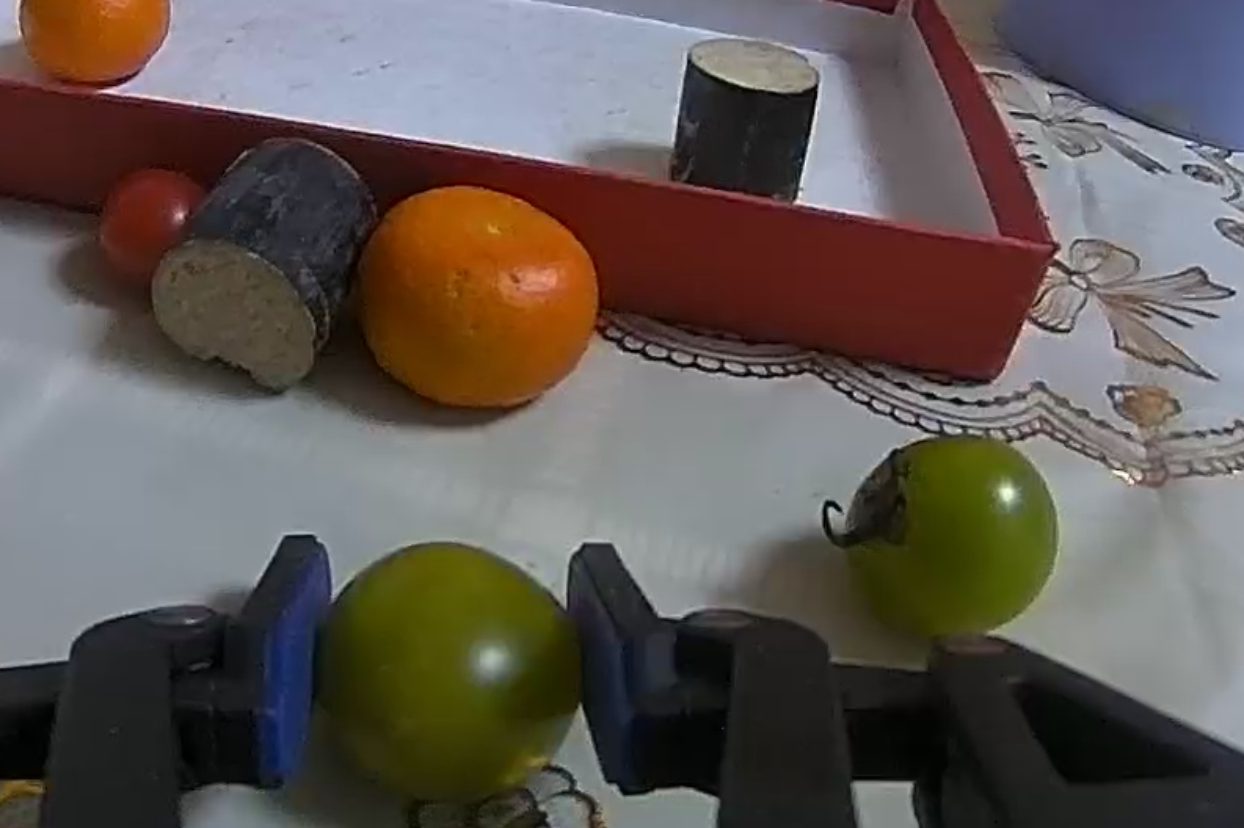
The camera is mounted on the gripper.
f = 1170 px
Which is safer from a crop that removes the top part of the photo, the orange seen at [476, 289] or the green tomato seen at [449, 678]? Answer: the green tomato
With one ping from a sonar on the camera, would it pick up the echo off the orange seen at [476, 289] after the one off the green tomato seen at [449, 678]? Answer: yes
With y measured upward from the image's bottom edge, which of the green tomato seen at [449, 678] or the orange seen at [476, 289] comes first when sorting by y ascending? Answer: the green tomato
